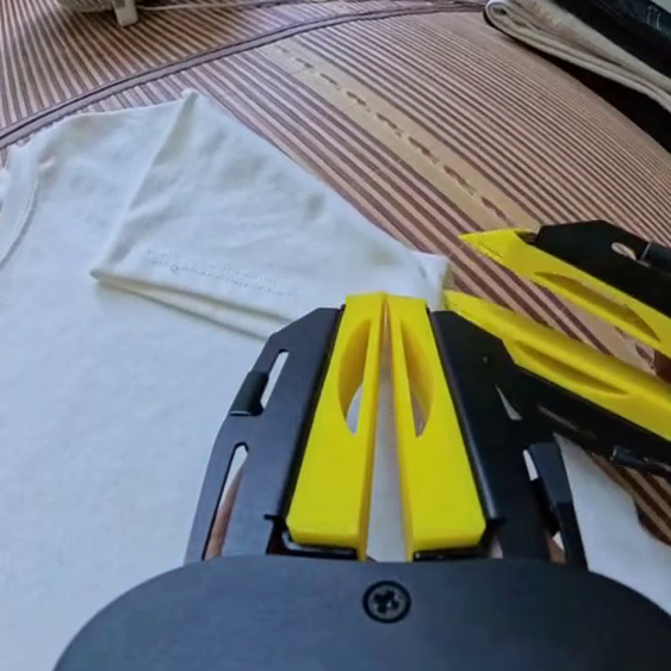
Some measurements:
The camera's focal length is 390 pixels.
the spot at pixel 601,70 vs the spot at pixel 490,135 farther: spot at pixel 601,70
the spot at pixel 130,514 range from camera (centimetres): 20
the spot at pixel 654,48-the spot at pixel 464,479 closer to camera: spot at pixel 464,479
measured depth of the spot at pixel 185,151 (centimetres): 29
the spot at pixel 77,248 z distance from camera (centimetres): 26
